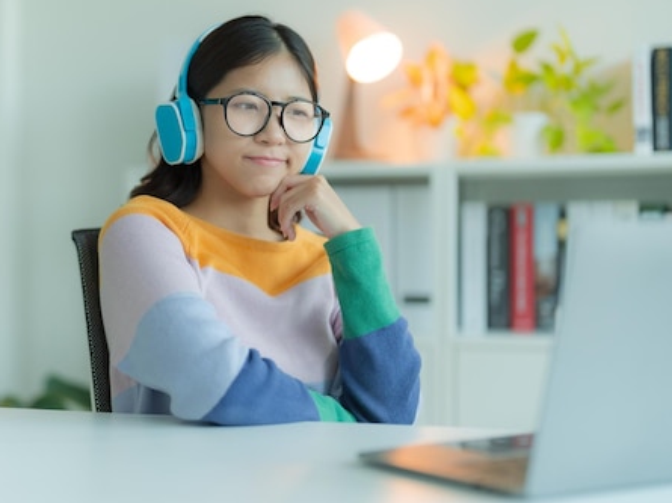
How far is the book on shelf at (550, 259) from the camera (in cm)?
274.4
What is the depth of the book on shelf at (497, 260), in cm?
277.5
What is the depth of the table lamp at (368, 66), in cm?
283.8
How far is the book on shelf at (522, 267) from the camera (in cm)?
275.6
